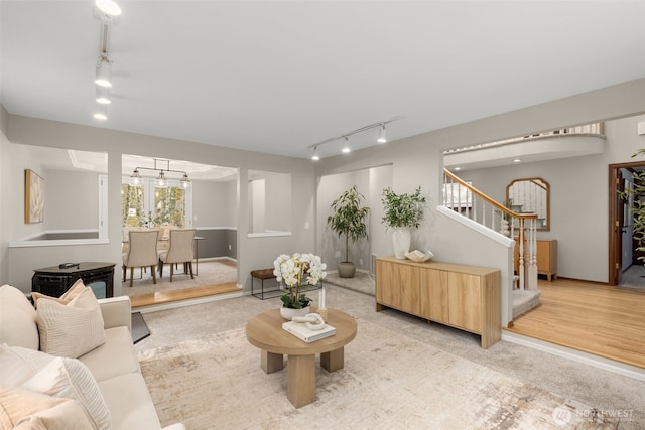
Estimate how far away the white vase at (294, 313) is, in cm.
267.4
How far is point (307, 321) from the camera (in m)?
2.463
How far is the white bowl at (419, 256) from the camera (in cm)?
390.6
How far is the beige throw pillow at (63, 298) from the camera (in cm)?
221.3
